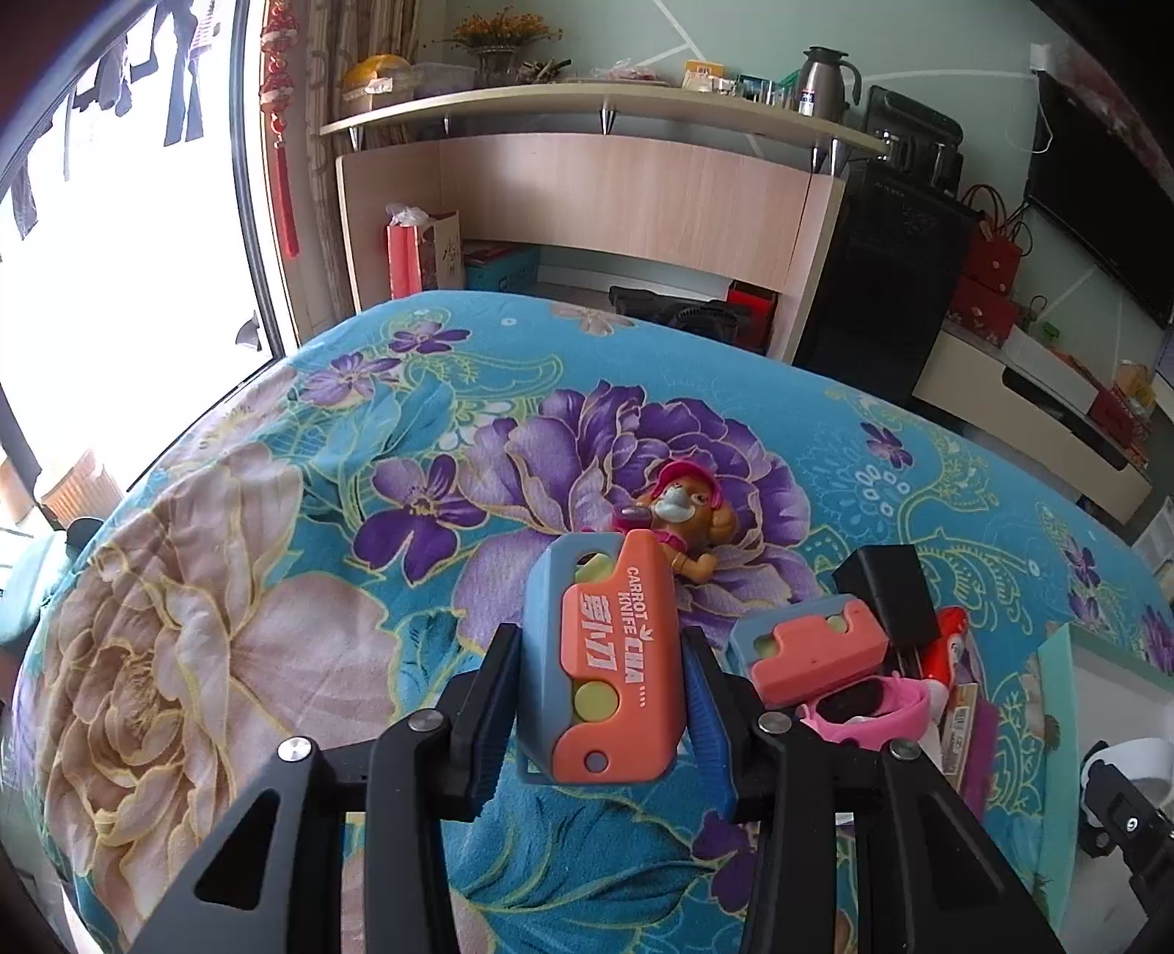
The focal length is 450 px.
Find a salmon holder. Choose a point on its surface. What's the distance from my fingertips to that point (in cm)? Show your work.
Where the fingertips would meet: pixel (594, 635), depth: about 13.1 cm
Salmon holder: pixel (601, 693), depth: about 9.7 cm
Ahead = object depth - fingertip depth = 9.7 - 13.1 = -3.4 cm
Right of the fingertips: about 0.2 cm
Down from the fingertips: about 0.5 cm
Total distance = sqrt(ahead^2 + right^2 + down^2) = sqrt((-3.4)^2 + 0.2^2 + 0.5^2) = 3.4 cm
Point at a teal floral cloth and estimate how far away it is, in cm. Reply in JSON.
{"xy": [332, 548], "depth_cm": 18.9}
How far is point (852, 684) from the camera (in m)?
0.155
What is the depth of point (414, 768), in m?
0.062
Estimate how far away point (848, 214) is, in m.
0.781
